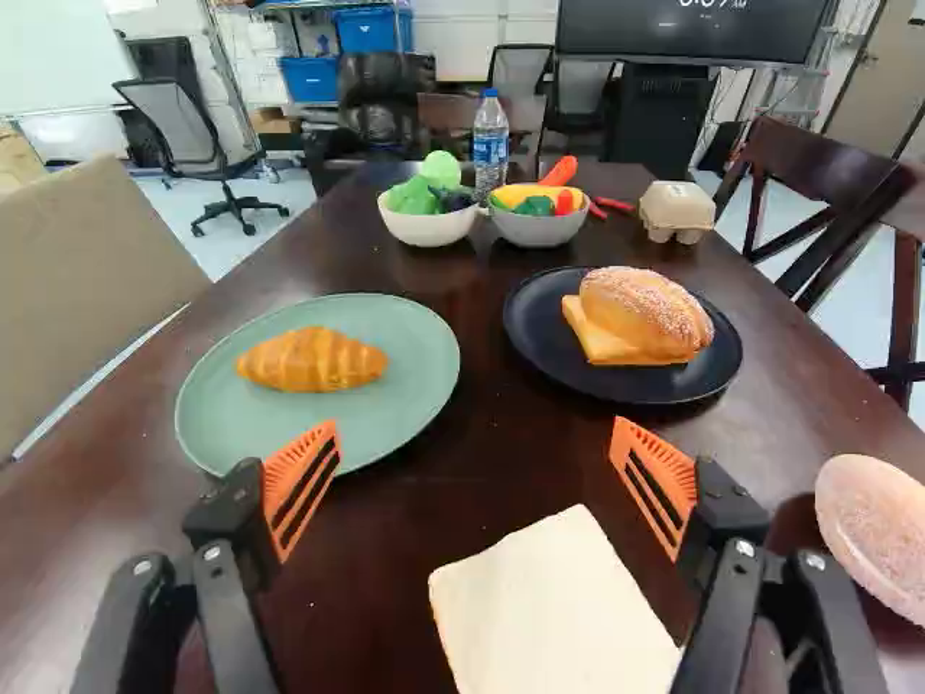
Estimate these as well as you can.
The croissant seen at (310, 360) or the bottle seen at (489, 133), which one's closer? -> The croissant
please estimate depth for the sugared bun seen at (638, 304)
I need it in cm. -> 32.5cm
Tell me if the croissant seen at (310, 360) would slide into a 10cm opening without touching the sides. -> Yes
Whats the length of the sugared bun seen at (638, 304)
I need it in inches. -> 5.2in
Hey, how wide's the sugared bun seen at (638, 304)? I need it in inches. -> 2.7in
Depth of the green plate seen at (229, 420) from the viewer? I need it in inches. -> 11.8in
